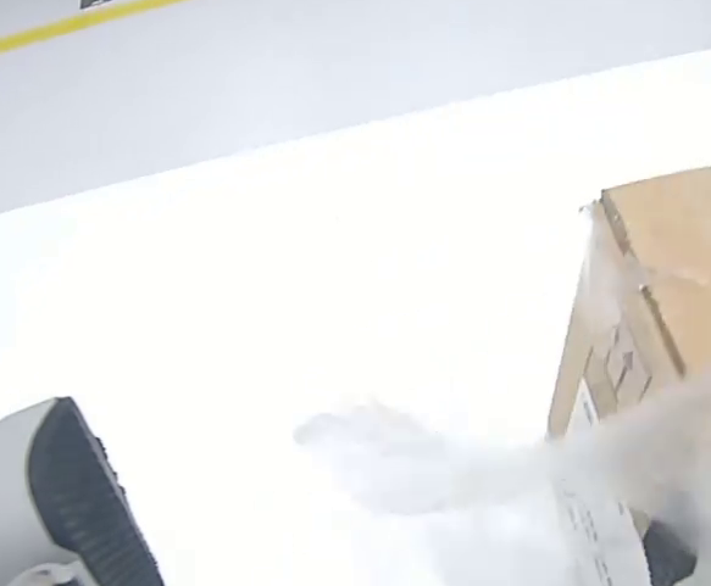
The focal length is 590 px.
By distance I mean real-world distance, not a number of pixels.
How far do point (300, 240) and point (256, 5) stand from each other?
1.798m

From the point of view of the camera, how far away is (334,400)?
333 mm

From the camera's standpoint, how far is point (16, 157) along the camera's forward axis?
5.566 ft

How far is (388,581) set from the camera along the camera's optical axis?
262 millimetres

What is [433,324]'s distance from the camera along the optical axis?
0.355 meters

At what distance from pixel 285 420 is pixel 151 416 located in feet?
0.276

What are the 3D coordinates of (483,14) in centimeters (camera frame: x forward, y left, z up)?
(177.6, -35.9, 76.9)

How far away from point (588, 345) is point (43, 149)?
1807mm

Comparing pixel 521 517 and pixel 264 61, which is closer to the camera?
pixel 521 517

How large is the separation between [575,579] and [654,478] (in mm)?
176

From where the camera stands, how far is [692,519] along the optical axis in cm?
9.0

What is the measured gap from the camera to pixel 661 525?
0.322 ft

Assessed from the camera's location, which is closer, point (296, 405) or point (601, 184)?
point (296, 405)

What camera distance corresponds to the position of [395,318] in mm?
363

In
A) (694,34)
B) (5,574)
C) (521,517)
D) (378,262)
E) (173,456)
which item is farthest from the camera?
(694,34)

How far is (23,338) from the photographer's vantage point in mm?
406

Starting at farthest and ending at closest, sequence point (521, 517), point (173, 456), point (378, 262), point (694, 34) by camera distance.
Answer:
point (694, 34) > point (378, 262) > point (173, 456) > point (521, 517)

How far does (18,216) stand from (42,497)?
471 millimetres

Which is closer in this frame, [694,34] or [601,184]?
[601,184]

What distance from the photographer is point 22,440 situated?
0.303 feet

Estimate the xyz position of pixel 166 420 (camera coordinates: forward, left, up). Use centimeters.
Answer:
(34.3, 11.2, -7.5)

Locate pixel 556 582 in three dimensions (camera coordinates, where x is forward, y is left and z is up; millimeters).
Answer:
(248, -95, -134)

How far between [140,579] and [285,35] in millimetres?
1928
